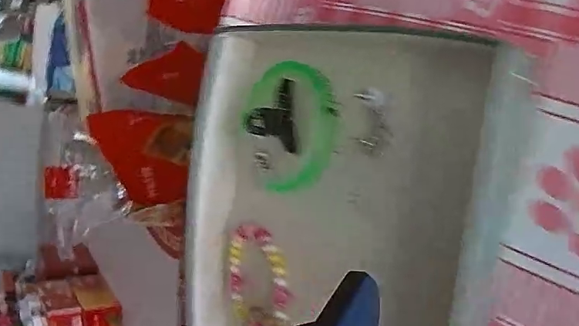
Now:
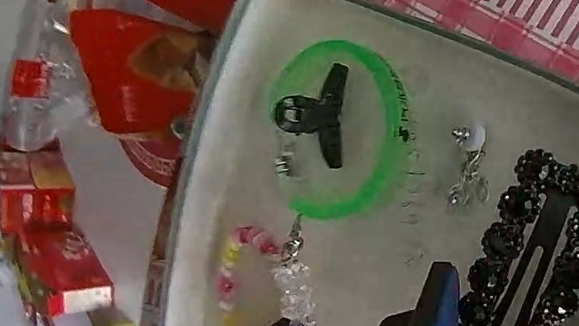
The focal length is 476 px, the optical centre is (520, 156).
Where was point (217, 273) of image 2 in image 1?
[228, 274]
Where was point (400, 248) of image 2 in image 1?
[345, 198]
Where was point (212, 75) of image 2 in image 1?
[201, 112]
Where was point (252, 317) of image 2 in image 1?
[256, 296]
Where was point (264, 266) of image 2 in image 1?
[258, 248]
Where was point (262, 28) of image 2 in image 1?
[232, 72]
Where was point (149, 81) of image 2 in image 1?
[163, 161]
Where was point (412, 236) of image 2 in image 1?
[351, 185]
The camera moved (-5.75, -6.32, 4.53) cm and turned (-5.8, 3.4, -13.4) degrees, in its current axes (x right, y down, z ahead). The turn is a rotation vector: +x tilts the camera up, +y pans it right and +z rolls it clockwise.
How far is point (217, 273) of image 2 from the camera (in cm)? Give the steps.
In image 1: (228, 274)
Lens distortion: too large to triangulate
Depth by eye ~ 22.3 cm
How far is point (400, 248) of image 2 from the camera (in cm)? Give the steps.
In image 1: (345, 198)
Lens distortion: too large to triangulate
Depth by eye ~ 18.9 cm
